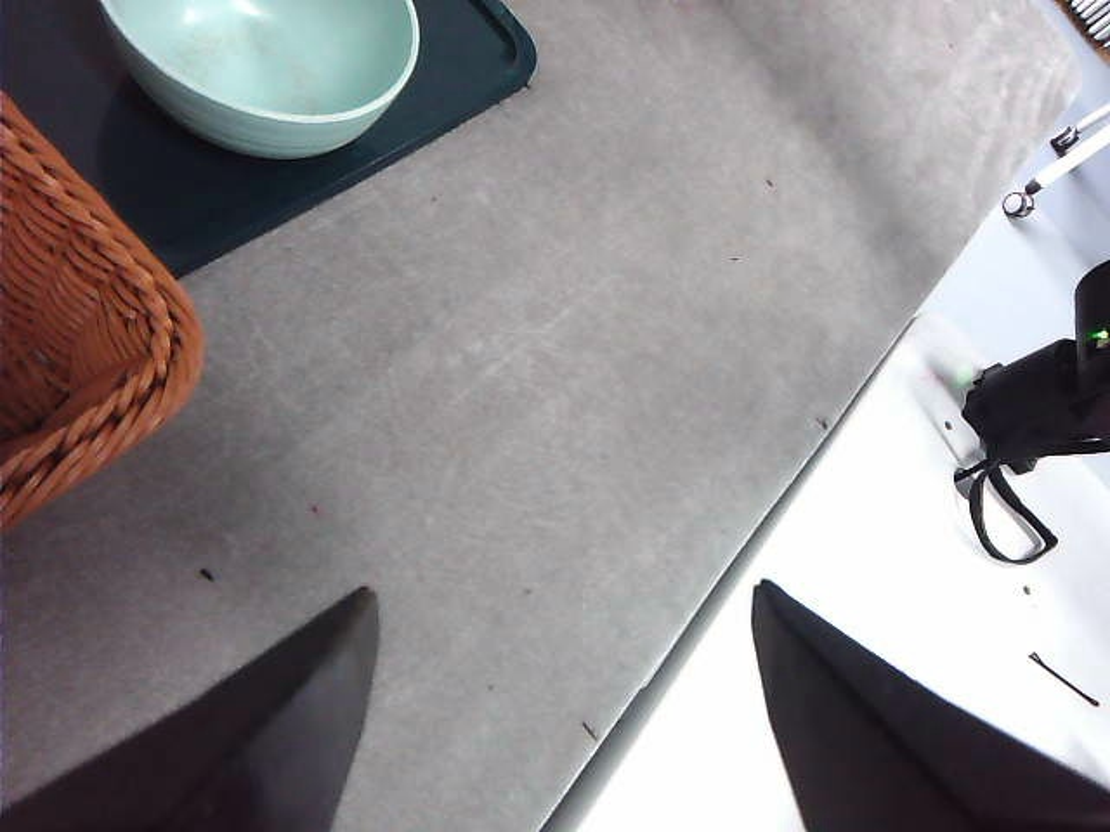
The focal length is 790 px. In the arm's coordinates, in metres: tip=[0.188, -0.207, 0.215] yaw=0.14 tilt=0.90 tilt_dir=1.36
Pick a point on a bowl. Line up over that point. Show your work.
Bowl: pixel (274, 78)
Where the gripper would land: (361, 728)
Offset right in the image ≈ -0.072 m
Offset up in the image ≈ 0.272 m
Image right, in the arm's axes = (cos(yaw), sin(yaw)) = (cos(0.14), sin(0.14)) = (0.990, 0.140)
Image up, in the arm's axes = (-sin(yaw), cos(yaw)) = (-0.140, 0.990)
Move = offset right * image right + offset up * image up = -0.072 * (0.990, 0.140) + 0.272 * (-0.140, 0.990) = (-0.109, 0.259) m
Goal = tip + move = (0.188, -0.207) + (-0.109, 0.259) = (0.079, 0.052) m
Length of the move = sqrt((-0.109)^2 + 0.259^2) = 0.281 m
Lined up already (within 0.02 m)? 0.281 >= 0.02, so no
